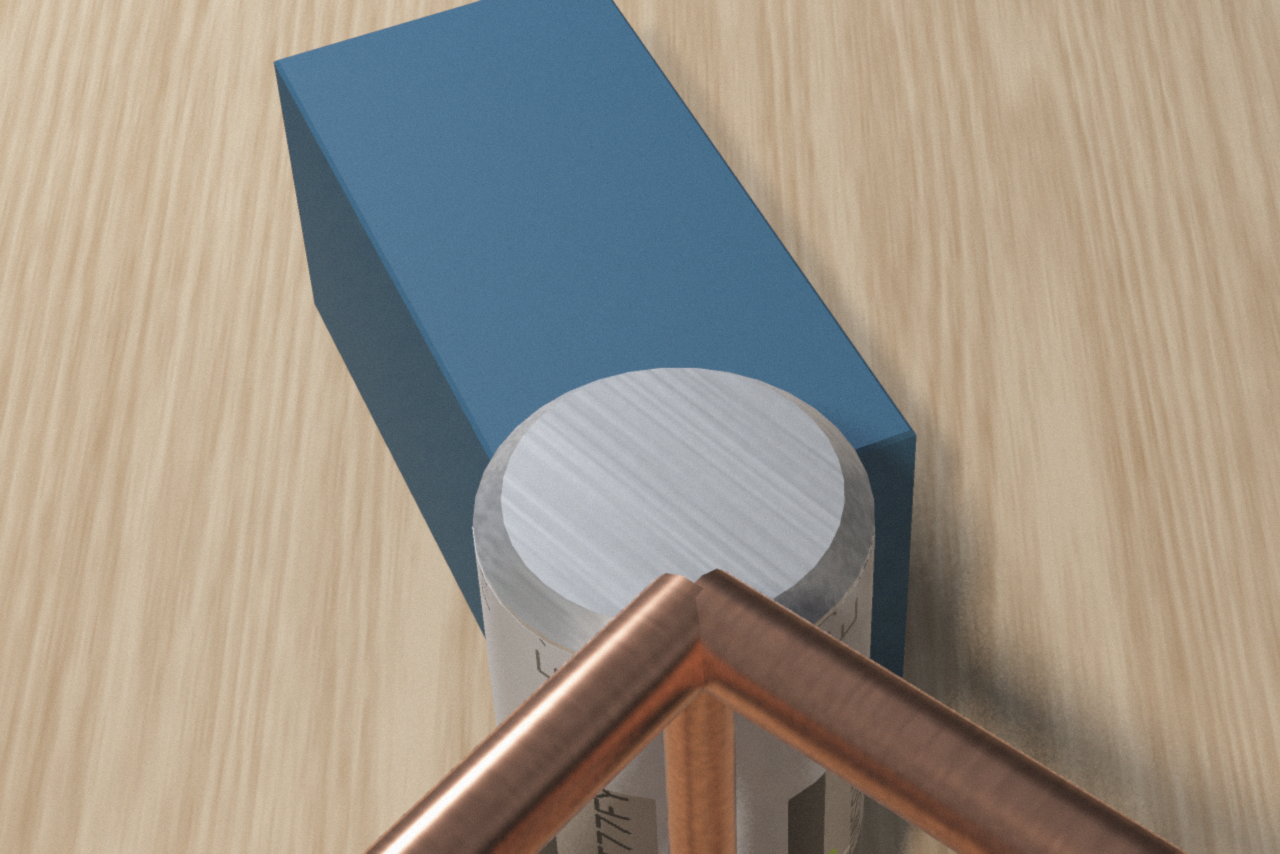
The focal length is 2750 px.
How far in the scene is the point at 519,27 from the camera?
0.534 metres

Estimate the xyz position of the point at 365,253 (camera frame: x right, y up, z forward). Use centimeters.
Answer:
(-5.0, 3.2, 50.4)

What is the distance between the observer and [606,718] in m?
0.274

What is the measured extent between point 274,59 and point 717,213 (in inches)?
6.98

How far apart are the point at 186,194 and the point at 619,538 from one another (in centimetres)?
27.6

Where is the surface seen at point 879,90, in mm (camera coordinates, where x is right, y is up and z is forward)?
(54, 76, 621)

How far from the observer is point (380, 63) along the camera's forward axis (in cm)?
52.8

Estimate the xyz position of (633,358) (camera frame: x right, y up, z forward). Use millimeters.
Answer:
(-1, 12, 471)

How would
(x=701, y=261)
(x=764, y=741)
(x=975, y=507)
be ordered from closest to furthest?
(x=764, y=741), (x=701, y=261), (x=975, y=507)

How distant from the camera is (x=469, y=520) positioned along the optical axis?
1.614ft

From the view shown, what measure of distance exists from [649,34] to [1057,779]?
0.393 m

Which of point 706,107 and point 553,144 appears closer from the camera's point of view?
point 553,144

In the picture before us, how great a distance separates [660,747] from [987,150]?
0.279 m

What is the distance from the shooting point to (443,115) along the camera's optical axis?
0.517m

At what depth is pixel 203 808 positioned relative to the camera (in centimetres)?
49.2

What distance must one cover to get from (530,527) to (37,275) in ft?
0.862

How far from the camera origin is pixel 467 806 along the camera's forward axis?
0.872 ft

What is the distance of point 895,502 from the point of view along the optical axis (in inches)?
18.44

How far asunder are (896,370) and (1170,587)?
76 mm

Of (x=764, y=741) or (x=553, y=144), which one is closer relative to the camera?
(x=764, y=741)

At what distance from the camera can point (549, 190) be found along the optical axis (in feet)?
1.646

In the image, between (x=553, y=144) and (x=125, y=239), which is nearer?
(x=553, y=144)

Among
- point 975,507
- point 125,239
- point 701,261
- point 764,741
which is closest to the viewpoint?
point 764,741
